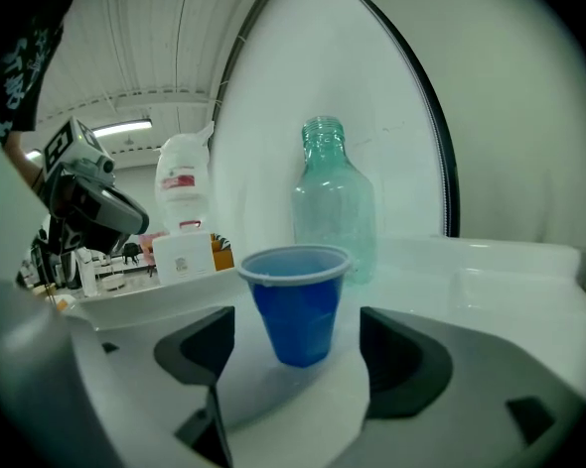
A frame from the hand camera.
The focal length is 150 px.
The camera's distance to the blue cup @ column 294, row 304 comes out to 2.9 inches.
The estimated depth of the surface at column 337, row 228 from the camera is 6.9 inches.
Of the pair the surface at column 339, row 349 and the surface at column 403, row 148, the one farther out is the surface at column 403, row 148.
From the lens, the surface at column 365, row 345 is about 2.6 inches away.
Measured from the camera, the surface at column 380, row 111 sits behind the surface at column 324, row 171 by 1.1 inches.
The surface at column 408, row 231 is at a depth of 8.7 inches.
